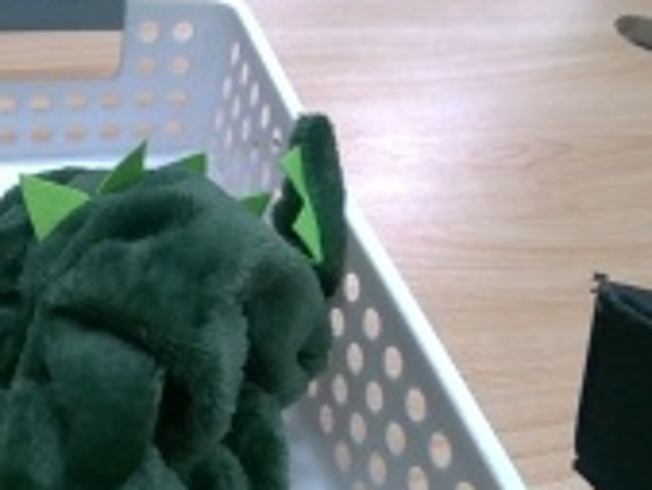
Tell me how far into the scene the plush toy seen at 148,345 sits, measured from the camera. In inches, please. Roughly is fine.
7 in
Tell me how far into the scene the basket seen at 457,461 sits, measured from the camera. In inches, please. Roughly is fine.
8 in
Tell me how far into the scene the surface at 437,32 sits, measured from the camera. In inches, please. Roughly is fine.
20 in
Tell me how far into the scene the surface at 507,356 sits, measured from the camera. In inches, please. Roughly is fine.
13 in
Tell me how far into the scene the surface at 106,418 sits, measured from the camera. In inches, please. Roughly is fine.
6 in
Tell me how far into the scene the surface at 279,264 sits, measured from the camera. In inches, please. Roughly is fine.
8 in
